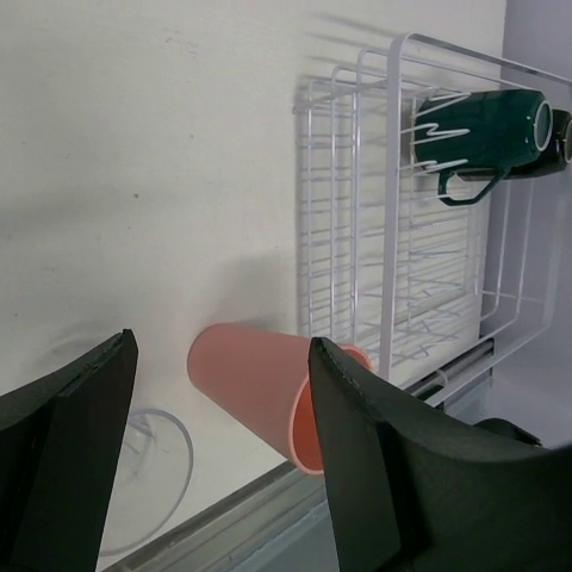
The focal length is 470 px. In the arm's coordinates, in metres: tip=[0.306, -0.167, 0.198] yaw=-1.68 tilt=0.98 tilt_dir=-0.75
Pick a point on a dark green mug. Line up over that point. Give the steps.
Dark green mug: pixel (495, 131)
Spot straight below the gripper: (29, 280)
Offset right in the picture ≈ 0.402 m
Offset up in the picture ≈ 0.126 m
Picture right, in the arm's axes = (cos(yaw), sin(yaw)) = (cos(-1.68), sin(-1.68)) = (-0.109, -0.994)
Picture up, in the arm's axes = (-sin(yaw), cos(yaw)) = (0.994, -0.109)
Move = offset right × picture right + offset up × picture up = 0.402 × (-0.109, -0.994) + 0.126 × (0.994, -0.109) = (0.081, -0.413) m
Goal = tip + move = (0.306, -0.167) + (0.081, -0.413) = (0.387, -0.580) m
Length of the move = √(0.081² + (-0.413)²) = 0.421 m
Already lined up (within 0.02 m)? 0.421 ≥ 0.02, so no
